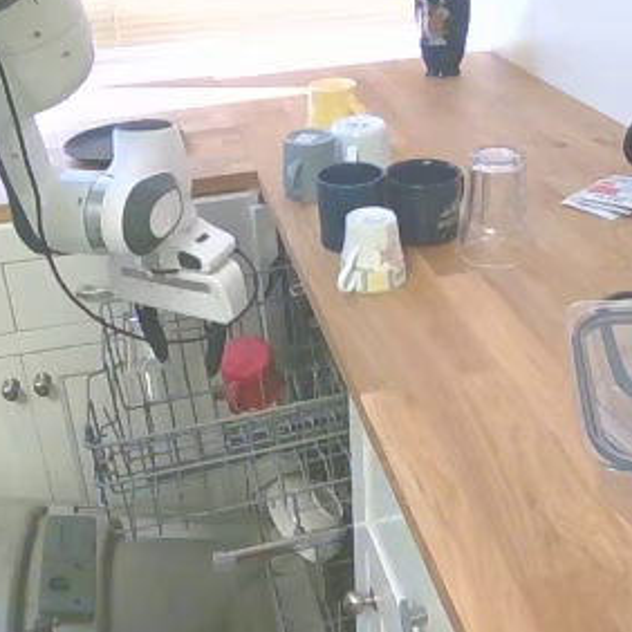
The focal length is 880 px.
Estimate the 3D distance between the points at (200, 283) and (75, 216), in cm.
19.5
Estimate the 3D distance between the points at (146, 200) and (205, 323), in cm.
23.2
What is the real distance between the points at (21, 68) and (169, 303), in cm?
42.3
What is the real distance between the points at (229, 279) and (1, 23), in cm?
43.5
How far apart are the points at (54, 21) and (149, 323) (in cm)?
51.2
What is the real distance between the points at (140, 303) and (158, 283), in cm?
6.3
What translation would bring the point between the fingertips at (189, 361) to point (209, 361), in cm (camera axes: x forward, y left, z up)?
-3.7, -3.1, 0.7
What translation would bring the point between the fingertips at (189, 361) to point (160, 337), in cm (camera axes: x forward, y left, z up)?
0.3, 4.0, 3.3
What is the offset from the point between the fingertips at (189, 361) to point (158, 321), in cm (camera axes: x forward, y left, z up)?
-0.5, 4.1, 5.5
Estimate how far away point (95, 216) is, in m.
0.949
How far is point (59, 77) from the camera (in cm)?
80.6
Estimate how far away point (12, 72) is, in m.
0.796
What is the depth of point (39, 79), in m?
0.801
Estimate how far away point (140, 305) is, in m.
1.164
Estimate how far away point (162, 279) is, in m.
1.113
